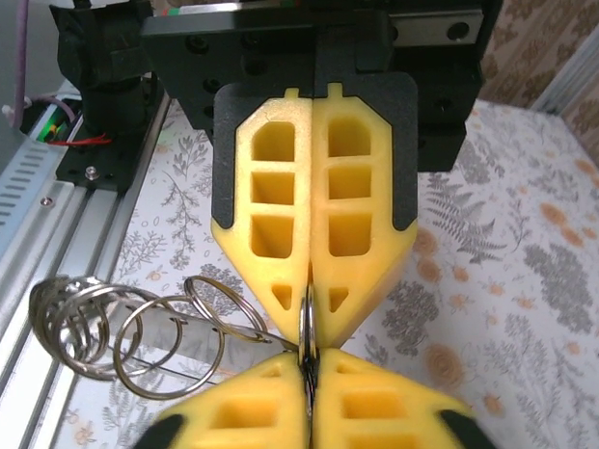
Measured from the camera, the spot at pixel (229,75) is 11.7 cm away.
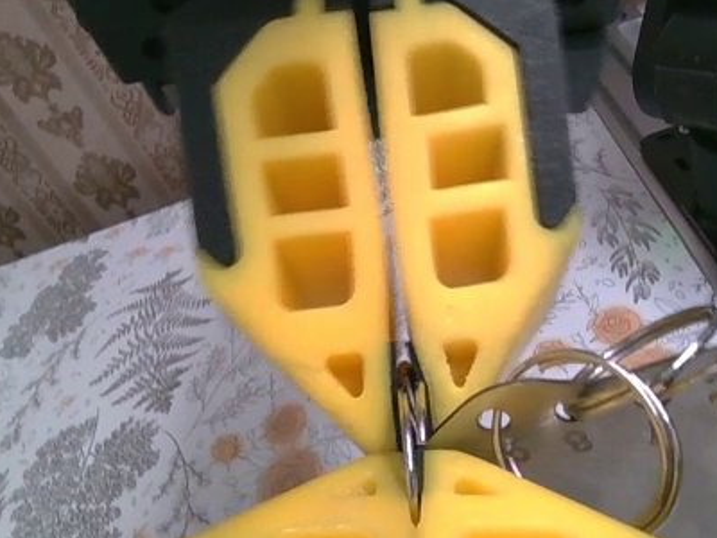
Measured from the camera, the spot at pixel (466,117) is 9.4 cm away.
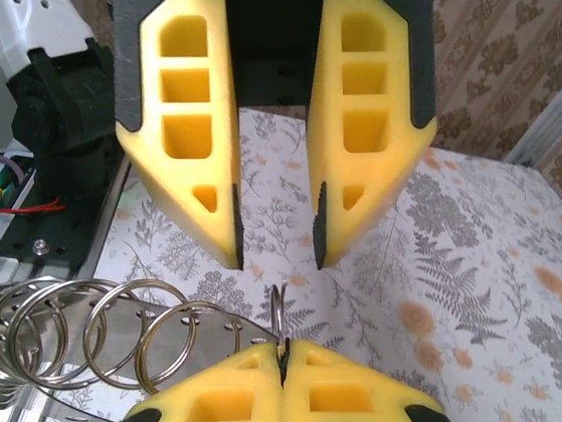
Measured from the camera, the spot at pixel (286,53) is 13.4 cm away.
